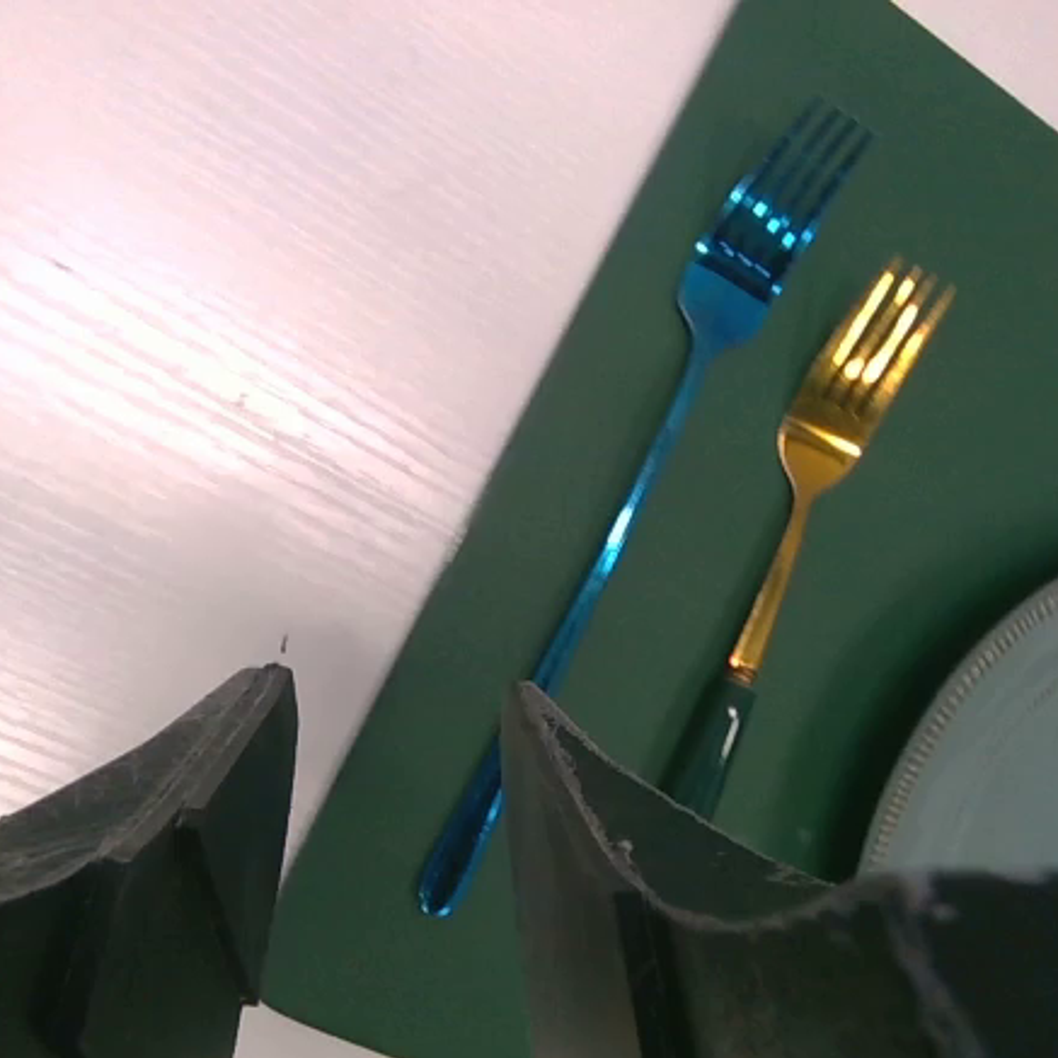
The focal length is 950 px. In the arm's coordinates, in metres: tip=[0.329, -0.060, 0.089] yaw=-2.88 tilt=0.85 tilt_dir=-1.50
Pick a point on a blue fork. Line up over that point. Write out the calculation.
Blue fork: pixel (766, 223)
Going straight down, the gripper lands at: (338, 638)
Error right in the picture ≈ 0.104 m
Error up in the picture ≈ 0.102 m
Picture right, in the arm's axes = (cos(yaw), sin(yaw)) = (cos(-2.88), sin(-2.88)) = (-0.966, -0.259)
Picture up, in the arm's axes = (-sin(yaw), cos(yaw)) = (0.259, -0.966)
Move = error right * picture right + error up * picture up = 0.104 * (-0.966, -0.259) + 0.102 * (0.259, -0.966) = (-0.074, -0.125) m
Goal = tip + move = (0.329, -0.060) + (-0.074, -0.125) = (0.255, -0.185) m
Length of the move = sqrt((-0.074)^2 + (-0.125)^2) = 0.145 m
Already lined up (within 0.02 m)? 0.145 >= 0.02, so no
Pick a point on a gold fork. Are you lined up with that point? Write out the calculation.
Gold fork: pixel (858, 374)
Going straight down, the gripper lands at: (338, 638)
Error right in the picture ≈ 0.133 m
Error up in the picture ≈ 0.066 m
Picture right, in the arm's axes = (cos(yaw), sin(yaw)) = (cos(-2.88), sin(-2.88)) = (-0.966, -0.259)
Picture up, in the arm's axes = (-sin(yaw), cos(yaw)) = (0.259, -0.966)
Move = error right * picture right + error up * picture up = 0.133 * (-0.966, -0.259) + 0.066 * (0.259, -0.966) = (-0.111, -0.098) m
Goal = tip + move = (0.329, -0.060) + (-0.111, -0.098) = (0.218, -0.158) m
Length of the move = sqrt((-0.111)^2 + (-0.098)^2) = 0.148 m
Lined up (within 0.02 m)? 0.148 >= 0.02, so no
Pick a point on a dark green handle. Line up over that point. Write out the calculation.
Dark green handle: pixel (696, 780)
Going straight down, the gripper lands at: (338, 638)
Error right in the picture ≈ 0.090 m
Error up in the picture ≈ -0.038 m
Picture right, in the arm's axes = (cos(yaw), sin(yaw)) = (cos(-2.88), sin(-2.88)) = (-0.966, -0.259)
Picture up, in the arm's axes = (-sin(yaw), cos(yaw)) = (0.259, -0.966)
Move = error right * picture right + error up * picture up = 0.090 * (-0.966, -0.259) + (-0.038) * (0.259, -0.966) = (-0.097, 0.013) m
Goal = tip + move = (0.329, -0.060) + (-0.097, 0.013) = (0.232, -0.047) m
Length of the move = sqrt((-0.097)^2 + 0.013^2) = 0.098 m
Already lined up (within 0.02 m)? 0.098 >= 0.02, so no
